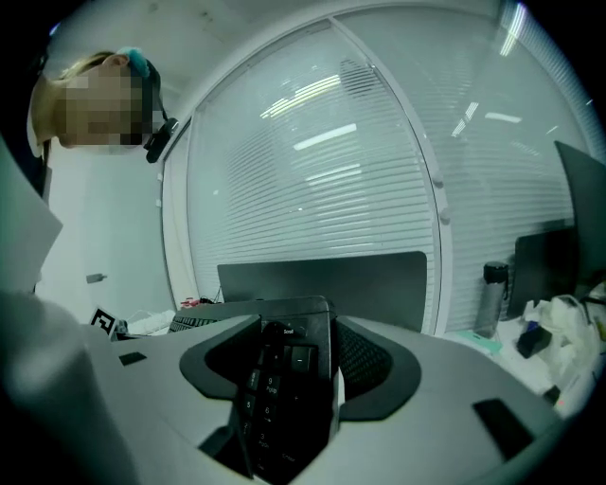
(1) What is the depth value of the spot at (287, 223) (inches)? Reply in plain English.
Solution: Measured from the camera, the spot at (287, 223) is 19.0 in away.
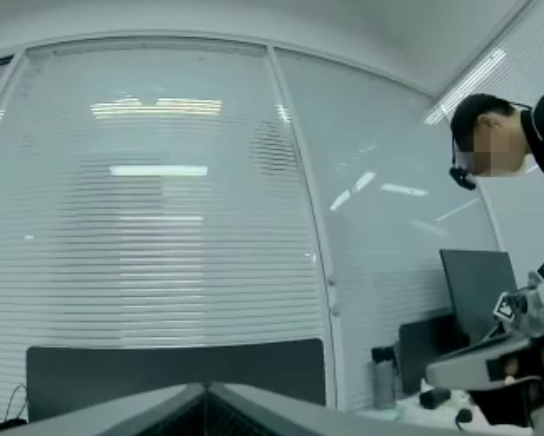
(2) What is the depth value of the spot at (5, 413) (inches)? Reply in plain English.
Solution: Measured from the camera, the spot at (5, 413) is 11.2 in away.
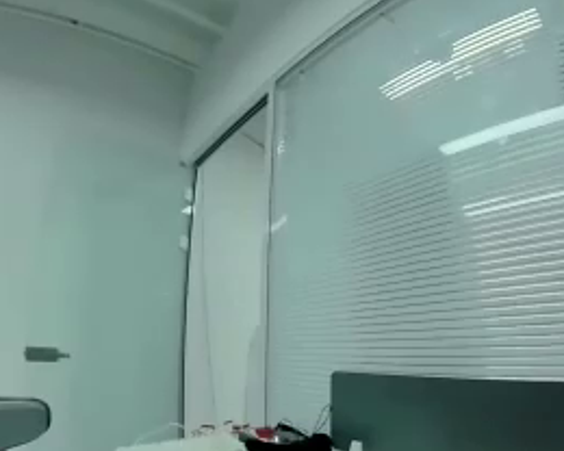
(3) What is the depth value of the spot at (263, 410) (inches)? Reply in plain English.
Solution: Measured from the camera, the spot at (263, 410) is 45.0 in away.
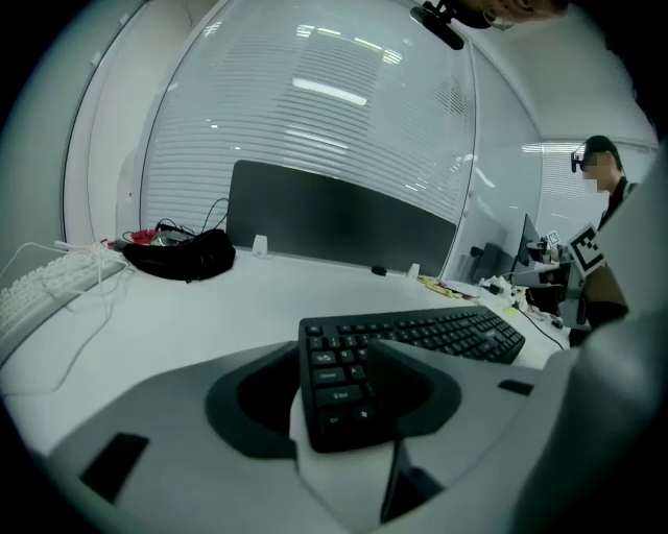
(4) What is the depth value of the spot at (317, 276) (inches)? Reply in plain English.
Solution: Measured from the camera, the spot at (317, 276) is 14.9 in away.
